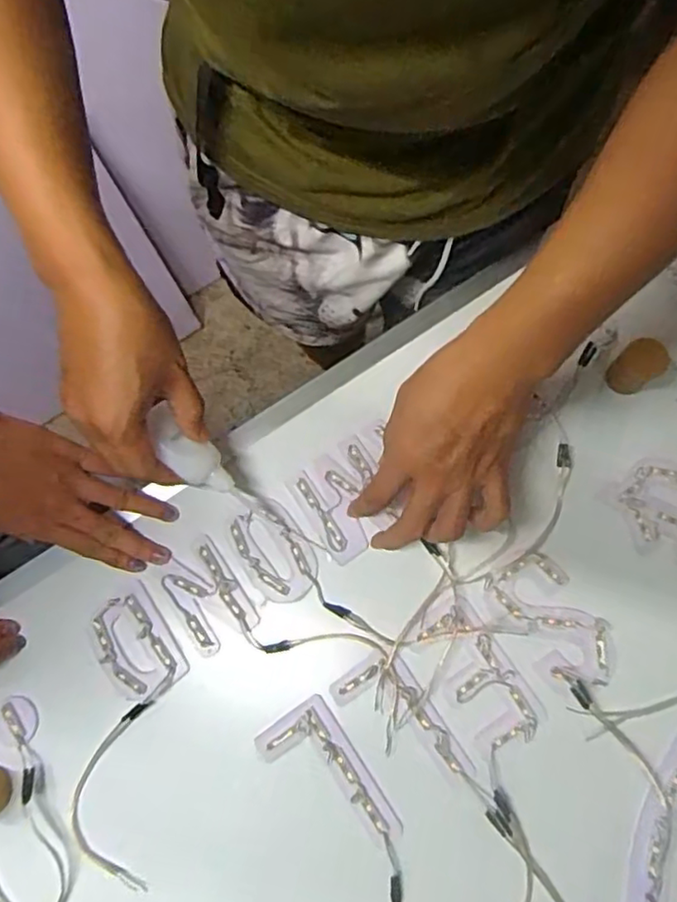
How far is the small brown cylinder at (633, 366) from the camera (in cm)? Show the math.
Opposite edges: (607, 386), (665, 346)
True size ≈ 5.6 cm
Size in pixels = √((665 − 607)² + (386 − 346)²) = 70 px
Focal length ≈ 620 px
Depth = focal length × true size ÷ size in pixels = 620 × 5.6 ÷ 70 = 49.6 cm
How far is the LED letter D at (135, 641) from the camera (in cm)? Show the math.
Opposite edges: (108, 600), (163, 692)
True size ≈ 8.2 cm
Size in pixels = √((163 − 108)² + (692 − 600)²) = 107 px
Depth = focal length × true size ÷ size in pixels = 620 × 8.2 ÷ 107 = 47.5 cm
